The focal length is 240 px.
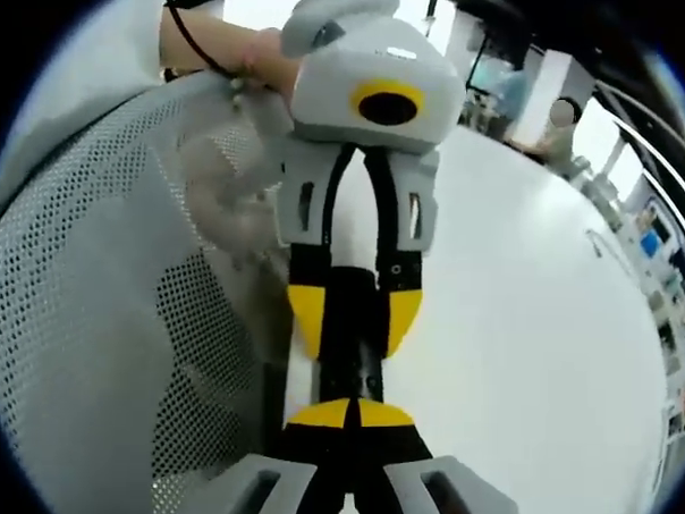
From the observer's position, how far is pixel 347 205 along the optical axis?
0.811 feet

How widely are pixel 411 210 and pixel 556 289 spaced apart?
0.26 metres

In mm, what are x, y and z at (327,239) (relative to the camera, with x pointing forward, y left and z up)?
(132, 8, 9)

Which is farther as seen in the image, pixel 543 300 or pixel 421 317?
pixel 543 300

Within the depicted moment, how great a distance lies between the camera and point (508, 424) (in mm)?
116

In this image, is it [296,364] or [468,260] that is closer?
[296,364]

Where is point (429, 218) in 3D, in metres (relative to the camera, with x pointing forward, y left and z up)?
(0.129, -0.049, 0.023)

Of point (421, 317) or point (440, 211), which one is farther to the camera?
point (440, 211)

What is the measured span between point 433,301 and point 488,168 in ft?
1.29

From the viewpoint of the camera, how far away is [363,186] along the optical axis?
27.6cm

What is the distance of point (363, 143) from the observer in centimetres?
11.6

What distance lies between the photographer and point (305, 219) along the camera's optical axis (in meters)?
0.13

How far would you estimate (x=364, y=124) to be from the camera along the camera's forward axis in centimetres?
9.3

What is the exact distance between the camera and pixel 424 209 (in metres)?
0.13

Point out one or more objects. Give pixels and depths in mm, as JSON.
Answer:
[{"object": "remote", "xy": [348, 314], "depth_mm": 151}]

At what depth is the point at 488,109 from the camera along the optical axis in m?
1.46

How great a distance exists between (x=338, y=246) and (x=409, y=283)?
87 mm

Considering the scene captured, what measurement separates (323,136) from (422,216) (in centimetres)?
6.8
